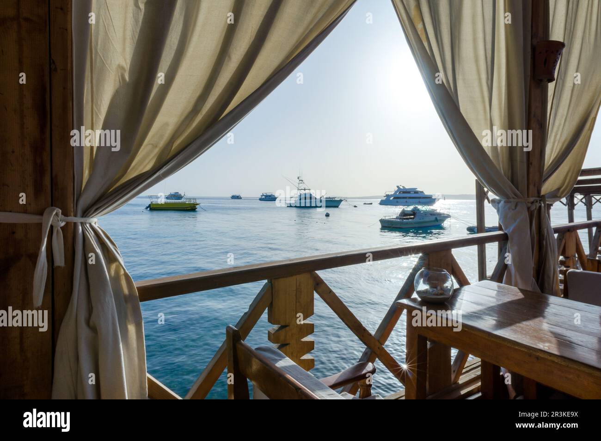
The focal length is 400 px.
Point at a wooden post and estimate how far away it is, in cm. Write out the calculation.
Position in the image: (437, 348)
Edge pixels: (437, 391), (442, 252)
Size in the image = sqrt((442 - 437)^2 + (391 - 252)^2) = 139 px
Physical size: about 93.3 cm
Distance from the camera = focal length * physical size / size in the image = 400 * 93.3 / 139 = 268.5 cm
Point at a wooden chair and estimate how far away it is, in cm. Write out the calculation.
Position in the image: (285, 375)
Edge pixels: (228, 365), (380, 398)
Size in the image = sqrt((380 - 228)^2 + (398 - 365)^2) = 156 px
Physical size: about 60.2 cm
Distance from the camera = focal length * physical size / size in the image = 400 * 60.2 / 156 = 154.4 cm
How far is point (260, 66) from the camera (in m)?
2.256
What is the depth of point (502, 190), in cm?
310.6
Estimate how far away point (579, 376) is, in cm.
170.3
